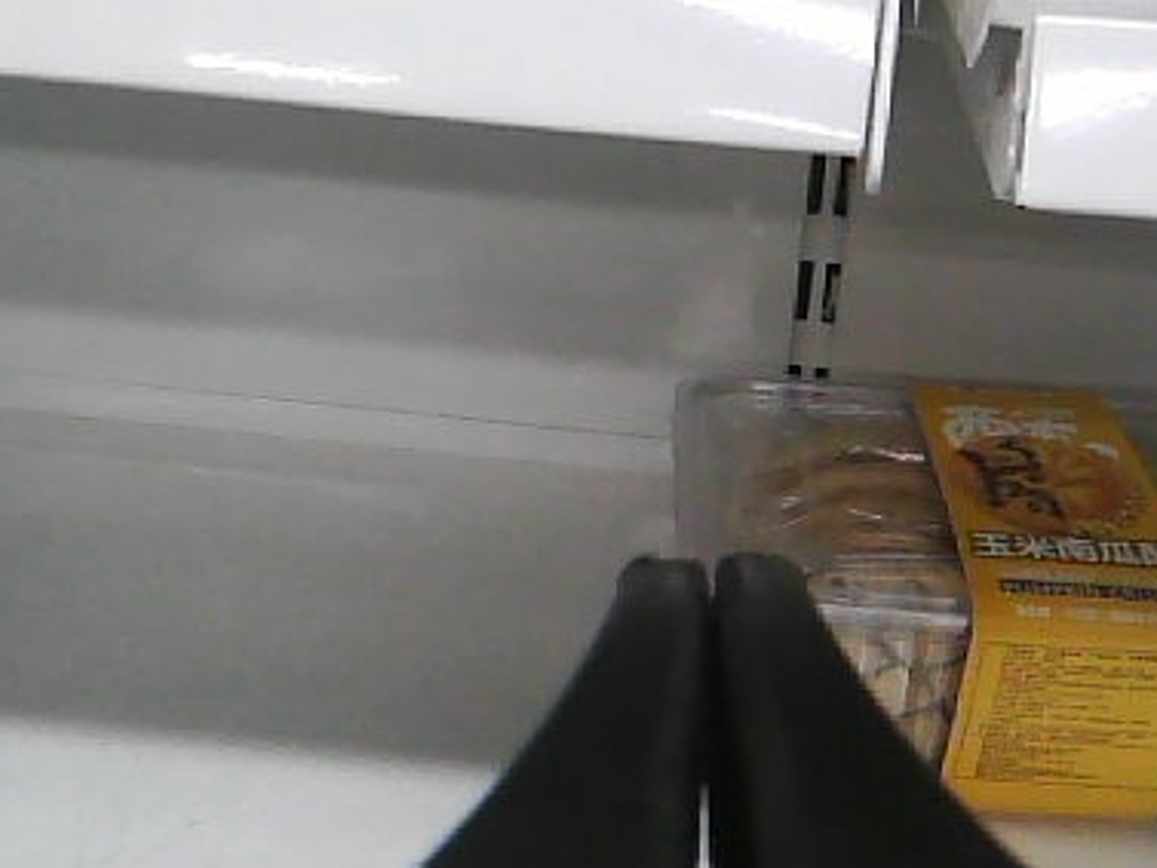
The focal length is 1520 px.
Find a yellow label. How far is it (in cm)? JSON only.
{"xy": [1094, 645], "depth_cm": 44.2}
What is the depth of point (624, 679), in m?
0.095
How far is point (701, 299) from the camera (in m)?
0.654
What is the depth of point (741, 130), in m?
0.248
